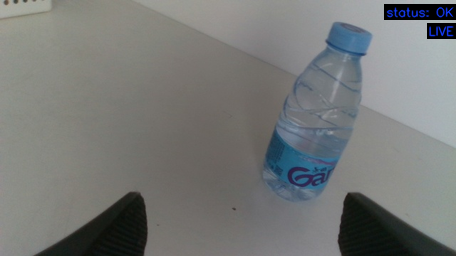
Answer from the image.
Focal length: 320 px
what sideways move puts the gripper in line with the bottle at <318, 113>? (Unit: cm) Right 6.7 centimetres.
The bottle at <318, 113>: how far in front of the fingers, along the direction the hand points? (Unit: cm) Approximately 14.9 centimetres.
